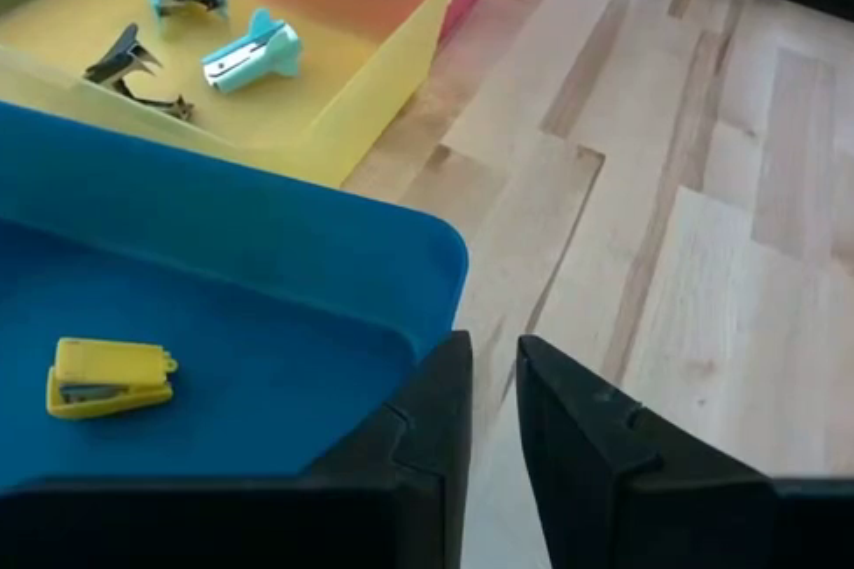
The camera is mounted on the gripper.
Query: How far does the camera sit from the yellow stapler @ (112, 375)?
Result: 19 cm
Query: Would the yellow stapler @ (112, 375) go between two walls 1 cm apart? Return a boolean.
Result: false
